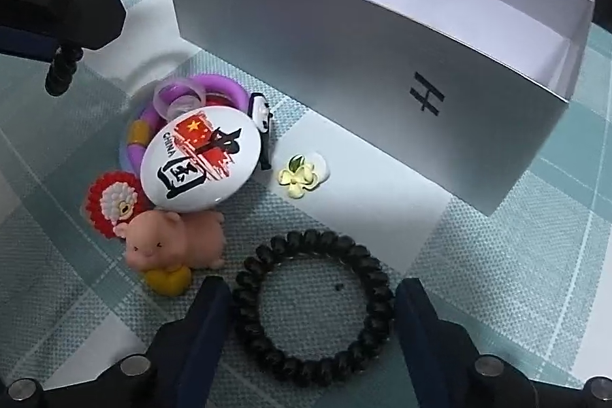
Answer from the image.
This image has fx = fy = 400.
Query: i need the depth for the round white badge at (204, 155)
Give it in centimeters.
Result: 12.2 centimeters.
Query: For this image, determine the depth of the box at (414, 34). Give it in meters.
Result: 0.114 meters.
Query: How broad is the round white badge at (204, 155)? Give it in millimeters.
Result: 41 millimeters.
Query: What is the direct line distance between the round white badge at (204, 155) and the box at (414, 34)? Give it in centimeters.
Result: 7.5 centimeters.
